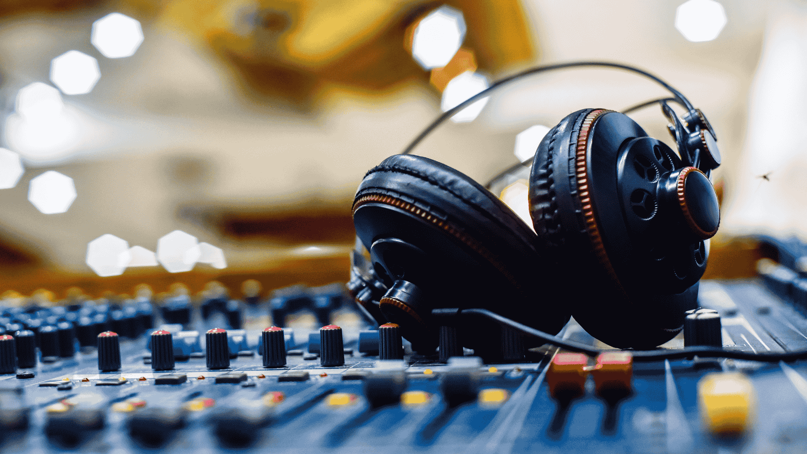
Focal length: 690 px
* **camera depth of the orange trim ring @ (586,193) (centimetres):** 27.7
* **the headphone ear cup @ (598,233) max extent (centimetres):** 9.9
